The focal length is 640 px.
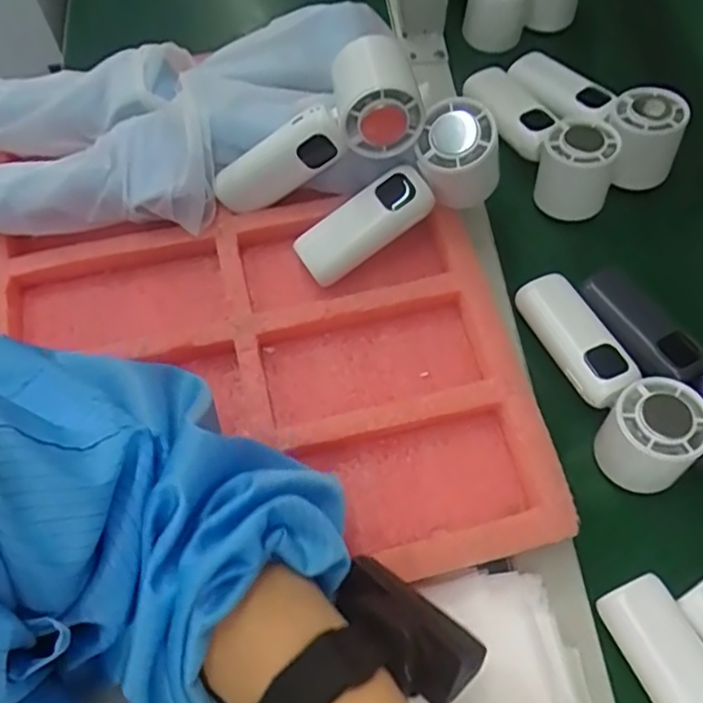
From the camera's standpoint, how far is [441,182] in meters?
0.433

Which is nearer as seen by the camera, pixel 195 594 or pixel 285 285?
pixel 195 594

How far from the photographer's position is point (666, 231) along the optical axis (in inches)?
20.16

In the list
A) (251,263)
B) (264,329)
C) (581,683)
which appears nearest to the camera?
(581,683)

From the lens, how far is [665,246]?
514 mm

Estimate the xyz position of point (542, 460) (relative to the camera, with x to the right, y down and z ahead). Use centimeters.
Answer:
(11.3, 6.4, 37.7)

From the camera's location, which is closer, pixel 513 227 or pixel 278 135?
pixel 278 135

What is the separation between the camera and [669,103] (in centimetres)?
47.2

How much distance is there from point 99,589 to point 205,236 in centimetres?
26.0

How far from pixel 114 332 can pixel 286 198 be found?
155mm

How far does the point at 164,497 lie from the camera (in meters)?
0.263

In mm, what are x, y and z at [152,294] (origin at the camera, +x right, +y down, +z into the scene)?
(-142, -40, 455)

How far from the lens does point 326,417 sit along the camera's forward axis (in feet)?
1.289

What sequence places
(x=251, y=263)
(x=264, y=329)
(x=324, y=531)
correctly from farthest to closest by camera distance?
(x=251, y=263) > (x=264, y=329) > (x=324, y=531)

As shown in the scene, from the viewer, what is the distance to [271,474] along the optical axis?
30.1 cm

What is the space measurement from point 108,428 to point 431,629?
165 mm

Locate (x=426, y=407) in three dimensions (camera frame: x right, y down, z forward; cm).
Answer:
(4.6, 3.4, 39.1)

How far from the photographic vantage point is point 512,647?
1.138 ft

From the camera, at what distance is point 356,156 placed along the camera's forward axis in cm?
43.6

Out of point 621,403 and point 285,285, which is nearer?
point 621,403

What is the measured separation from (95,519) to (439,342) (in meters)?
0.253

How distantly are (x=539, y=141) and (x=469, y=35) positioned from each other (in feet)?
0.540

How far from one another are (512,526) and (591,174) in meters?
0.257
